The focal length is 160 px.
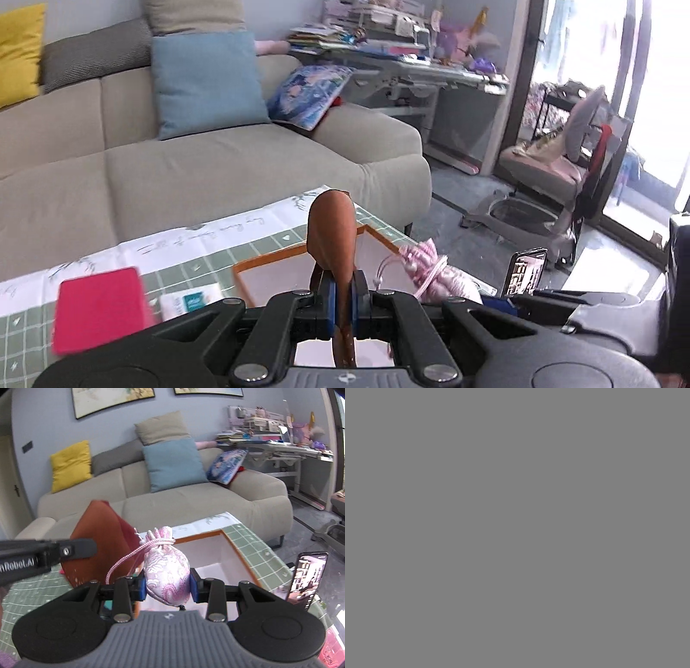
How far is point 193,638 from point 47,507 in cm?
164.7

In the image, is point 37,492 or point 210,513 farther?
point 37,492

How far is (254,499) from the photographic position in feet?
2.687

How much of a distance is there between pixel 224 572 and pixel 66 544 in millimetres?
377

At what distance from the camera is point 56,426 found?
1.024 metres

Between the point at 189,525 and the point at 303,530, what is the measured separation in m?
1.127

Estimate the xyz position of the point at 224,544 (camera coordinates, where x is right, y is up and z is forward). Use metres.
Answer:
(0.136, -0.029, 0.385)

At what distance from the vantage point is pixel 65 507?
47.66 inches

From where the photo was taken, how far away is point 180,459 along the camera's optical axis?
1130 millimetres

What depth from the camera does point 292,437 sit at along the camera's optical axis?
1.126 metres

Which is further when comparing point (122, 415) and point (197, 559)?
point (122, 415)

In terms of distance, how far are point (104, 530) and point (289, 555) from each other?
44.82 inches

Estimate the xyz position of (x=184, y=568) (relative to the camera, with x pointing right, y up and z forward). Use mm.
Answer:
(11, -27, 119)

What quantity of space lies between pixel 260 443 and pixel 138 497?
0.953m

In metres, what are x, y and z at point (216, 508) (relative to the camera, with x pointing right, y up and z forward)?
(0.230, 0.124, 0.774)

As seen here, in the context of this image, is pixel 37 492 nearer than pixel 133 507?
No

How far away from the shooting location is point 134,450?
1211 millimetres

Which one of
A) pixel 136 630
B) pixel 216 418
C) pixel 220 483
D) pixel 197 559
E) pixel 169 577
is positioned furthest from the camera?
pixel 216 418

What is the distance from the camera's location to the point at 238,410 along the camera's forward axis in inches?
45.68

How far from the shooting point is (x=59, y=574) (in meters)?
0.522

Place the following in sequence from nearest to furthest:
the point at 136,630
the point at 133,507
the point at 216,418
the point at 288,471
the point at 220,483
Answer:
1. the point at 136,630
2. the point at 133,507
3. the point at 220,483
4. the point at 216,418
5. the point at 288,471

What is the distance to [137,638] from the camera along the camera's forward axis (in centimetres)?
4.5

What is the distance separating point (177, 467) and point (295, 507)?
1399 mm
